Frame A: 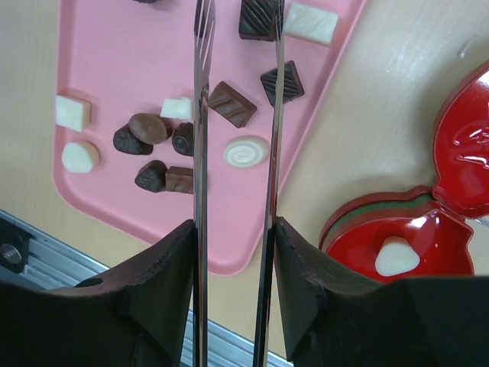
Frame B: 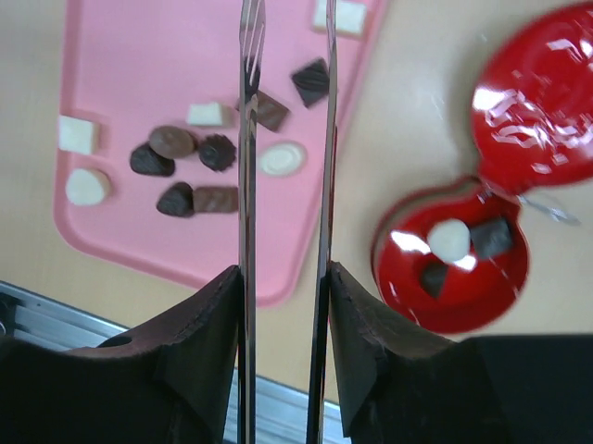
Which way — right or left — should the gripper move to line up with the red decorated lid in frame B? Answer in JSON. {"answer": "right"}
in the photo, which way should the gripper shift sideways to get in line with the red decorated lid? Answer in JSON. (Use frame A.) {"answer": "right"}
